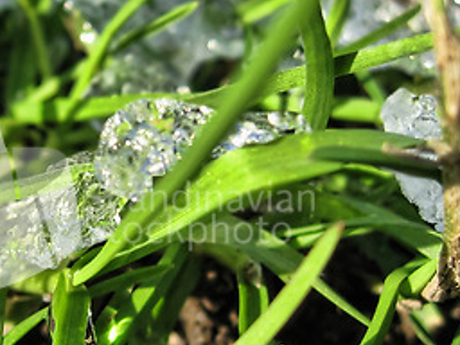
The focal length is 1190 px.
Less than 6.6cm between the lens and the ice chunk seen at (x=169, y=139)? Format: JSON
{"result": false}
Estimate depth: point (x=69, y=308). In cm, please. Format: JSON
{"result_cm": 12.8}
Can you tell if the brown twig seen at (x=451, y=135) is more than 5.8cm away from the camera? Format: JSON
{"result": true}
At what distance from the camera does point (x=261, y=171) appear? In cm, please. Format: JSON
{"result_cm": 11.7}
